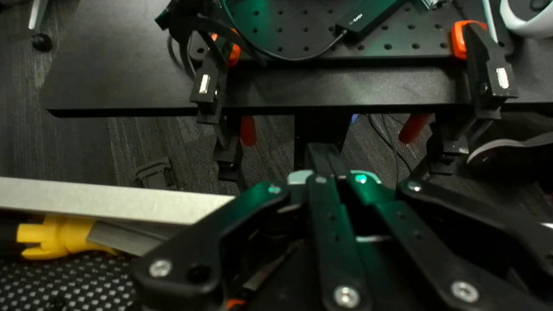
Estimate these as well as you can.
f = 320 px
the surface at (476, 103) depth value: 35.1cm
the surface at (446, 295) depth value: 6.8cm
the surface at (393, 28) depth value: 40.7cm
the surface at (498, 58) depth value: 33.9cm
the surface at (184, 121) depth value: 134.5cm
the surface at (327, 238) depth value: 8.7cm
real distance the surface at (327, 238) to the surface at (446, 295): 3.0cm
